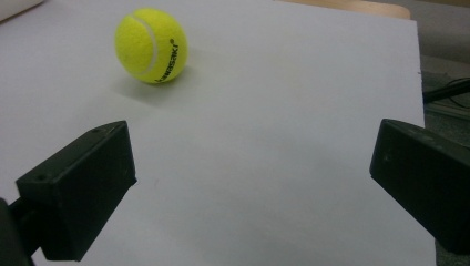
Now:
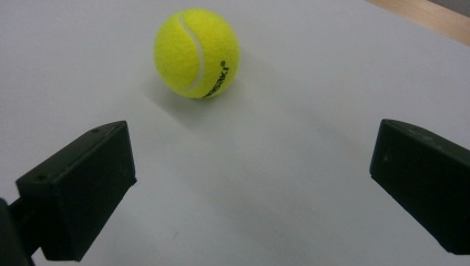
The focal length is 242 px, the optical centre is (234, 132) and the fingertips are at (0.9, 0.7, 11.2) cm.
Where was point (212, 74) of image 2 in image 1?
[165, 50]
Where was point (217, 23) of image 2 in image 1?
[162, 13]
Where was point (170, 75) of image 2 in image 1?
[130, 59]
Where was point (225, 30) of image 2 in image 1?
[169, 17]
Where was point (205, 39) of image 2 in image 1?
[153, 23]
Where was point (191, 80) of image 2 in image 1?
[148, 58]
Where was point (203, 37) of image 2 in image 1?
[151, 22]
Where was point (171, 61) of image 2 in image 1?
[129, 45]
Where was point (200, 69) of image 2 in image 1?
[154, 47]
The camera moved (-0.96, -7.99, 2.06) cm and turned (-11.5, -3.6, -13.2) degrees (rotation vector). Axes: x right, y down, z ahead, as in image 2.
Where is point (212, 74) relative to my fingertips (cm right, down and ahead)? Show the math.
Match in image 1: (165, 50)
Lens distortion: small
Without the rotation = (165, 50) rotated by (11.5, 3.6, 13.2) degrees = (203, -21)
Disparity in y = -21 − 74 = -95 px
Pixels from centre = -21 − 132 = -153 px
Depth = (focal length × move down − pixels from centre × move ahead) ÷ disparity = (242 × (-7.99) − (-153) × 2.06) ÷ (-95) = (-1933.58 − (-315.18)) ÷ (-95) = -1618.4 ÷ (-95) = 17.0 cm
Right of the camera = (x − centre x) × depth ÷ focal length = (212 − 234) × 17.0 ÷ 242 = -1.5 cm
Down from the camera = (y − centre y) × depth ÷ focal length = (74 − 132) × 17.0 ÷ 242 = -4.1 cm
From the fingertips = (right, down, depth) − fingertips = (-1.5, -4.1, 17.0) − (0.9, 0.7, 11.2) = (-2.4, -4.8, 5.8) cm
If I closed now, would that point be between the fingertips? no
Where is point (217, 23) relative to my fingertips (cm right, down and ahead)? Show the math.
Match in image 1: (162, 13)
Lens distortion: small
Without the rotation = (162, 13) rotated by (11.5, 3.6, 13.2) degrees = (208, -66)
Disparity in y = -66 − 23 = -89 px
Pixels from centre = -66 − 132 = -198 px
Depth = (focal length × move down − pixels from centre × move ahead) ÷ disparity = (242 × (-7.99) − (-198) × 2.06) ÷ (-89) = (-1933.58 − (-407.88)) ÷ (-89) = -1525.7 ÷ (-89) = 17.1 cm
Right of the camera = (x − centre x) × depth ÷ focal length = (217 − 234) × 17.1 ÷ 242 = -1.2 cm
Down from the camera = (y − centre y) × depth ÷ focal length = (23 − 132) × 17.1 ÷ 242 = -7.7 cm
From the fingertips = (right, down, depth) − fingertips = (-1.2, -7.7, 17.1) − (0.9, 0.7, 11.2) = (-2.1, -8.4, 5.9) cm
If I closed now, would that point be between the fingertips? no
